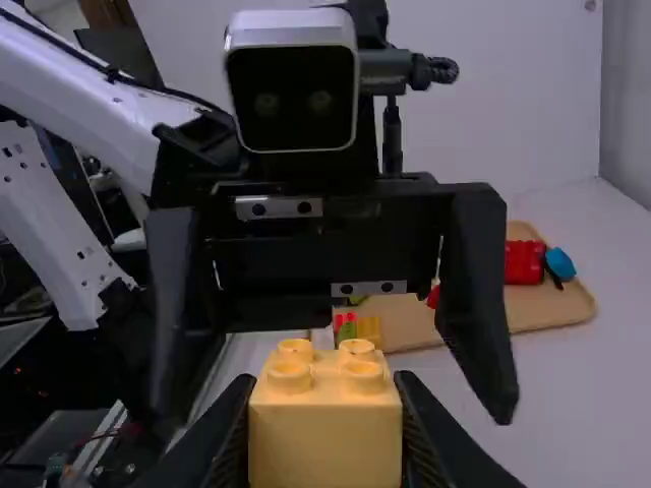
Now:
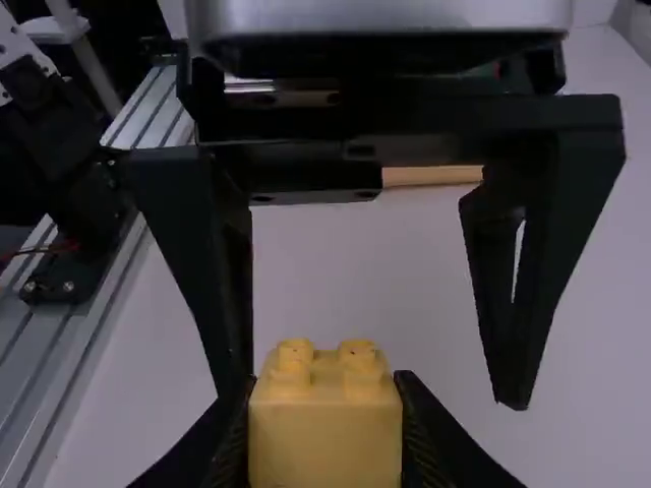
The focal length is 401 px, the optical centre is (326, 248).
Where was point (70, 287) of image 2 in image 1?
[132, 469]
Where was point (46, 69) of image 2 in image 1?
[129, 285]
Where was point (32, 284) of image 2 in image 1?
[100, 468]
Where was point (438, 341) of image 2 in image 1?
out of view
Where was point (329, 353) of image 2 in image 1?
moved
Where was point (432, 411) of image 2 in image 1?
on the gripper
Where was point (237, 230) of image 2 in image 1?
moved
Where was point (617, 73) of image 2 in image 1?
[617, 219]
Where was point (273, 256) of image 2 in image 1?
hidden
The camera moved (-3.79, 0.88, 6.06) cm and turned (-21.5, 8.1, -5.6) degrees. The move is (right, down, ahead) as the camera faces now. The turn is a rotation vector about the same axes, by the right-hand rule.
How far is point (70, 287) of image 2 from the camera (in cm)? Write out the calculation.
Match in image 1: (132, 469)
Lens distortion: small
Without the rotation = (132, 469) rotated by (21.5, -8.1, 5.6) degrees = (71, 289)
Parallax in y = 289 - 287 = 2 px, too small to triangulate
Depth: about 37.4 cm
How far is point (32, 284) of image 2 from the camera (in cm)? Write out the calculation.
Match in image 1: (100, 468)
Lens distortion: small
Without the rotation = (100, 468) rotated by (21.5, -8.1, 5.6) degrees = (37, 286)
Parallax in x = 37 - 32 = 5 px, too small to triangulate
Depth: about 38.0 cm
